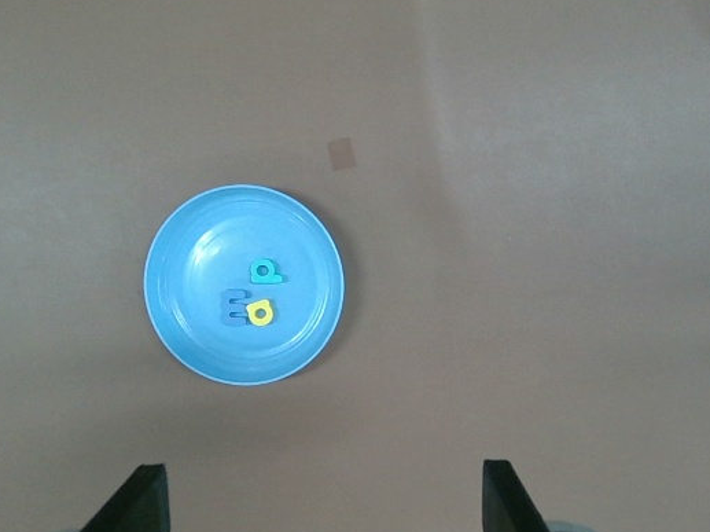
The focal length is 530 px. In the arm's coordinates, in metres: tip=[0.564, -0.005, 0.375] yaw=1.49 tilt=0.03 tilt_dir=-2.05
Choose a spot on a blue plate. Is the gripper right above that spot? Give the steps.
Blue plate: pixel (242, 275)
Spot straight below the gripper: (362, 303)
Offset right in the picture ≈ -0.121 m
Offset up in the picture ≈ 0.031 m
Picture right, in the arm's axes = (cos(yaw), sin(yaw)) = (cos(1.49), sin(1.49)) = (0.081, 0.997)
Picture up, in the arm's axes = (-sin(yaw), cos(yaw)) = (-0.997, 0.081)
Move = offset right × picture right + offset up × picture up = -0.121 × (0.081, 0.997) + 0.031 × (-0.997, 0.081) = (-0.041, -0.118) m
Goal = tip + move = (0.564, -0.005) + (-0.041, -0.118) = (0.523, -0.123) m
Length of the move = √((-0.041)² + (-0.118)²) = 0.125 m
Lined up (within 0.02 m)? 0.125 ≥ 0.02, so no
